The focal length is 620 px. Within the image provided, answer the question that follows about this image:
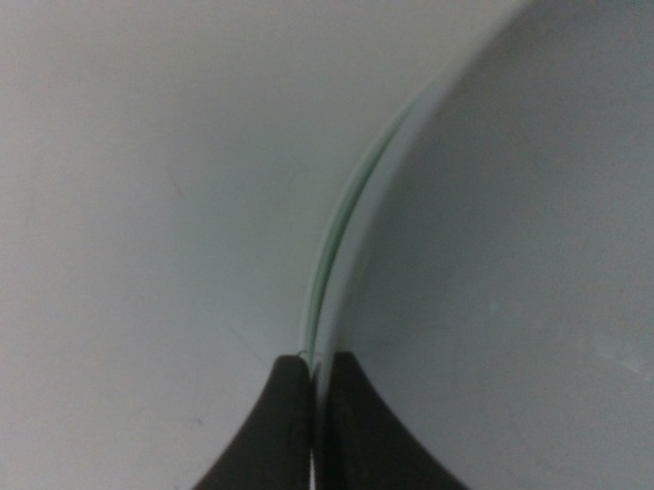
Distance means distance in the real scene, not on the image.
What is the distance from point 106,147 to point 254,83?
4.3 cm

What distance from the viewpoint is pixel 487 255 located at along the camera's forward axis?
13.6 cm

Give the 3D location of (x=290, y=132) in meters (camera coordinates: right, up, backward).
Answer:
(-0.010, 0.032, -0.175)

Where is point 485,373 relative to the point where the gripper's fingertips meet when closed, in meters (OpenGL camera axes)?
(0.038, 0.002, -0.024)

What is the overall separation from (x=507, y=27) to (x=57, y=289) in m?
0.151

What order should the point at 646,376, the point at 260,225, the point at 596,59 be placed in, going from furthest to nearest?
1. the point at 260,225
2. the point at 646,376
3. the point at 596,59

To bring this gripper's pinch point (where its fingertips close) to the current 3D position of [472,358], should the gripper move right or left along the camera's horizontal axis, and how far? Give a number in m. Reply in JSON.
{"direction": "right", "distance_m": 0.035}

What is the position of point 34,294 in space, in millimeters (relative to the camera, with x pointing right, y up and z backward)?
(-75, -13, -156)

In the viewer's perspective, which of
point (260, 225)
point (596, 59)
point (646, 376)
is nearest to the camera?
point (596, 59)

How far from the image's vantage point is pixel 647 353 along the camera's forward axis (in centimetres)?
15.1

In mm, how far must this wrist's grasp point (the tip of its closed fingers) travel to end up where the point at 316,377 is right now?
6

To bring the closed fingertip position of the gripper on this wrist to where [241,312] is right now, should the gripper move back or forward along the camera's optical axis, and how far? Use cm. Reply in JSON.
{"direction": "forward", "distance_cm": 5.6}

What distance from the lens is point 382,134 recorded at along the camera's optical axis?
184 millimetres

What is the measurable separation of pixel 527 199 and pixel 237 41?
3.46 inches

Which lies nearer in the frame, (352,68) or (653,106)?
(653,106)

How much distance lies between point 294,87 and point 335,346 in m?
0.077

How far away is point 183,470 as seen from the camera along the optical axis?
174 millimetres

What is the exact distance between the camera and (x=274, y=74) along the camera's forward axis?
172 mm

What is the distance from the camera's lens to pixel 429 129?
152 millimetres

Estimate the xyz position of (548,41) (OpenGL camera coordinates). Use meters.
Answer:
(0.045, 0.041, -0.128)

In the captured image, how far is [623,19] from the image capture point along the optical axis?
13.1 centimetres

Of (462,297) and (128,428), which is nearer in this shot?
(462,297)

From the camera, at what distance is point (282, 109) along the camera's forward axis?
6.84 inches

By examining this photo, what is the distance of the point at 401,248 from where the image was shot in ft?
0.432

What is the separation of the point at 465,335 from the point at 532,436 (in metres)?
0.033

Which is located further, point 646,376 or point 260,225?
point 260,225
